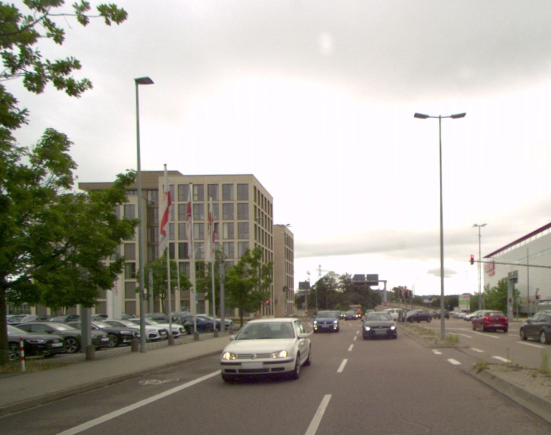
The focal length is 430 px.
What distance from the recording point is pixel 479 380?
26.2ft

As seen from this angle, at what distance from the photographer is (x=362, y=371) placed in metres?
11.0

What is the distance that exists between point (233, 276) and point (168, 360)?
21.9 meters

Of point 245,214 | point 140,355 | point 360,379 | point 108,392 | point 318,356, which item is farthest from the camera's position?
point 245,214

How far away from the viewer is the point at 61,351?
17498 millimetres

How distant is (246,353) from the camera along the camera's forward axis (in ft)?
31.4

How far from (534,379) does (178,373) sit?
9.81m

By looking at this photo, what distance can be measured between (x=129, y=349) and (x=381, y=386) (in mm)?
15512

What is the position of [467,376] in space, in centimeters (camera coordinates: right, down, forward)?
(442, 357, 885)

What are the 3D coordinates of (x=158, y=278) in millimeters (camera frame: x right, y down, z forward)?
(-12172, 7095, 51491)

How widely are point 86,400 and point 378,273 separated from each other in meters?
57.0

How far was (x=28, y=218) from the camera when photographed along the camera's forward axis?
13.0 m

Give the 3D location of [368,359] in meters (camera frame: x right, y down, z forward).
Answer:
(3.09, 4.65, 13.53)

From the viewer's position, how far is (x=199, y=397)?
8.87 m

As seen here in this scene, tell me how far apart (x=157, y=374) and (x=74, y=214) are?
549 centimetres

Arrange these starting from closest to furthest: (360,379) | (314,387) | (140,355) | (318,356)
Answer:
(314,387)
(360,379)
(318,356)
(140,355)

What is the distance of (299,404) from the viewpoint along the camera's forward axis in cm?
742

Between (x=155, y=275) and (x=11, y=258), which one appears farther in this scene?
(x=155, y=275)

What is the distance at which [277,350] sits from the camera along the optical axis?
9547mm

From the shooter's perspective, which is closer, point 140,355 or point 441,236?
point 140,355

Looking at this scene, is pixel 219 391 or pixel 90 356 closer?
pixel 219 391

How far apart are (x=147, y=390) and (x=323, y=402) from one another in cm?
483

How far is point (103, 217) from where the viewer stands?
1653cm
